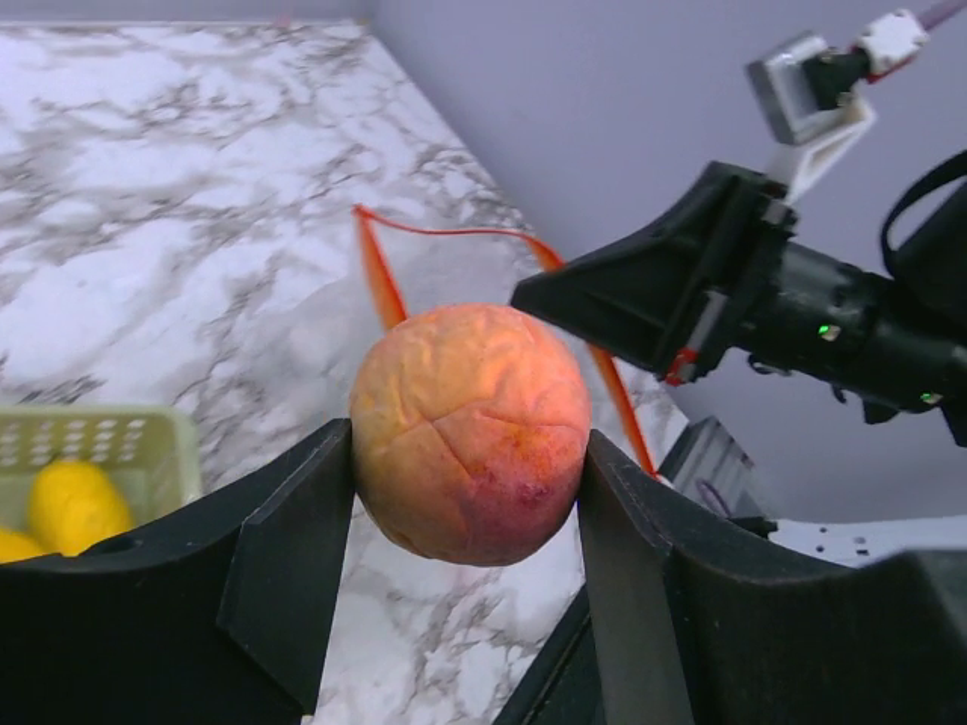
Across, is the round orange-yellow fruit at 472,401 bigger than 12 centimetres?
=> no
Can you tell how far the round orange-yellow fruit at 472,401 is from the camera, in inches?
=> ~5 inches
